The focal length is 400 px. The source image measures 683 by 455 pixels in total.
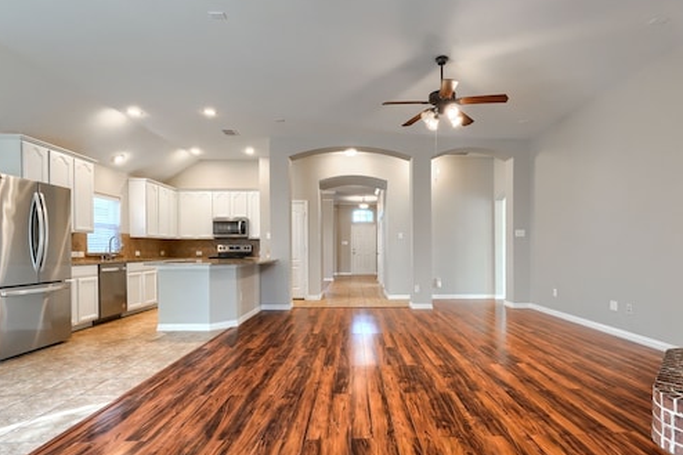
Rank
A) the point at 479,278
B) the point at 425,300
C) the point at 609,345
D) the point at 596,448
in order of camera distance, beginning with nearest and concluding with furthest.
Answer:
the point at 596,448, the point at 609,345, the point at 425,300, the point at 479,278

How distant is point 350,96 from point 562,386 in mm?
4011

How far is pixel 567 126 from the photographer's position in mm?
5790

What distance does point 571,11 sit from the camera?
330cm

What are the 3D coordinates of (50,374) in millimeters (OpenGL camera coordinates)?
(-2531, -1291, -3559)

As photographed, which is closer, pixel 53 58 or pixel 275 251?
pixel 53 58

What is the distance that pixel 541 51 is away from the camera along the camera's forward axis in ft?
13.0

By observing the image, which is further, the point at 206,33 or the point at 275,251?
the point at 275,251

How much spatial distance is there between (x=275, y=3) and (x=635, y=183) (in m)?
4.07

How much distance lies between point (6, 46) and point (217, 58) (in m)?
2.00

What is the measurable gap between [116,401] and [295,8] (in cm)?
329

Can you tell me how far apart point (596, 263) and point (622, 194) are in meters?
0.97

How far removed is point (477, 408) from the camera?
2.52m

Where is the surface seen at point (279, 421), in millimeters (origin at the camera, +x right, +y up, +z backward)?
(-374, -1199, -2418)

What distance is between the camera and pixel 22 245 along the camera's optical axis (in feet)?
14.2

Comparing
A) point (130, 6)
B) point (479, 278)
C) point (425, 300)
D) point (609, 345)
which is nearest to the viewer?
point (130, 6)

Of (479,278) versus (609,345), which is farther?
(479,278)

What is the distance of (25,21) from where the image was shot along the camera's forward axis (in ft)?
12.2

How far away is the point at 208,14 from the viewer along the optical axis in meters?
3.52

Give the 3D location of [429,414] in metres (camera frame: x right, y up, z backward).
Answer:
(0.57, -1.20, -2.46)

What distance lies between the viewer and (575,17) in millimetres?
3379

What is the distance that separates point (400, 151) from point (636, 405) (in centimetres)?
531

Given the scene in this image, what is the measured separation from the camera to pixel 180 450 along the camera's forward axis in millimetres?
2090
